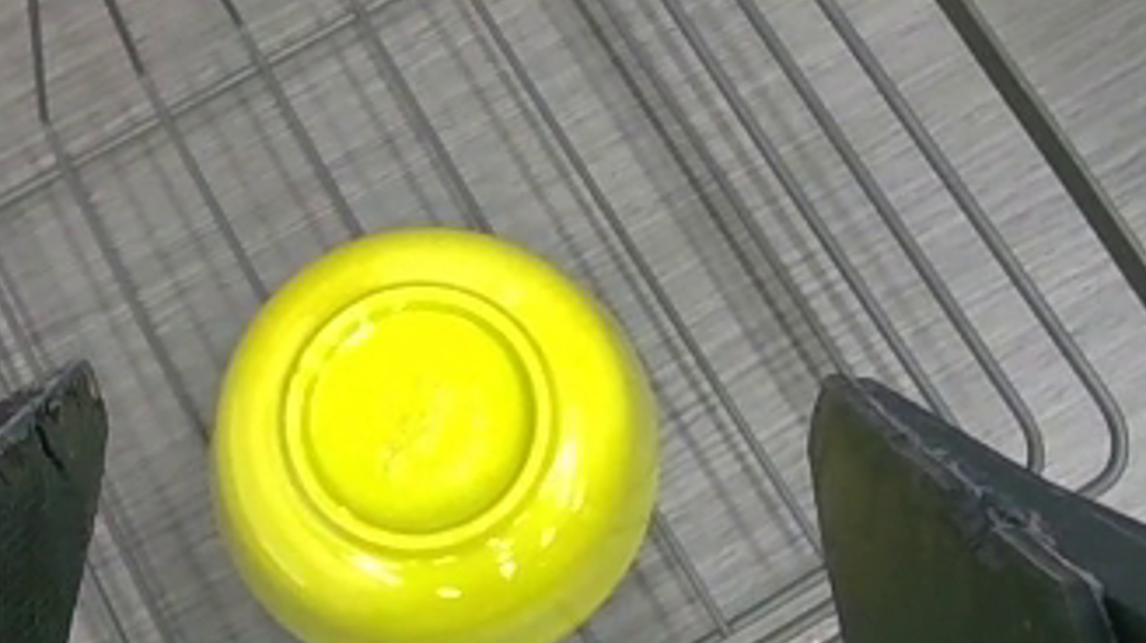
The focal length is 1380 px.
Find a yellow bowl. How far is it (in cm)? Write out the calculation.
Pixel: (434, 428)
Endpoints: (214, 454), (655, 454)
Apparent size = 655 - 214 = 441 px
True size: about 10.1 cm
Distance = focal length * true size / apparent size = 1380 * 10.1 / 441 = 31.6 cm
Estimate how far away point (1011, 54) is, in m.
0.394
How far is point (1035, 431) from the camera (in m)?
0.364
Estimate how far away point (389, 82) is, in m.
0.396
